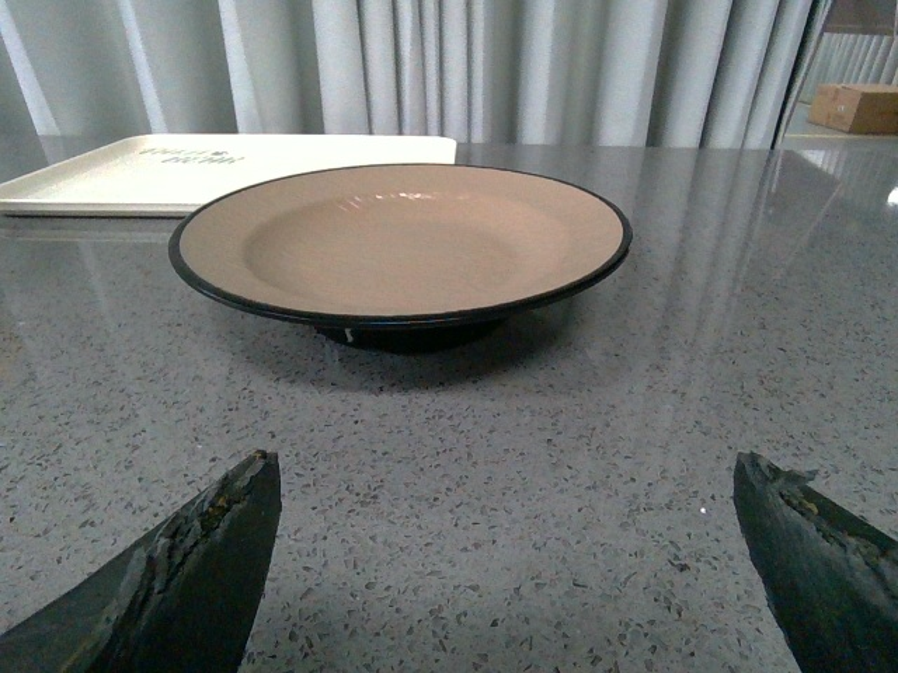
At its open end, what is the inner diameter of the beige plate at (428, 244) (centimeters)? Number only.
20.2
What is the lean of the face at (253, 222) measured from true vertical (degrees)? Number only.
57
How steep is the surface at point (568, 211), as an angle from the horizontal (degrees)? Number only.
31
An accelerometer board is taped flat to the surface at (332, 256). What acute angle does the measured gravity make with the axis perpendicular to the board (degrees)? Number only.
11
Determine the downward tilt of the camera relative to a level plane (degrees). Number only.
30
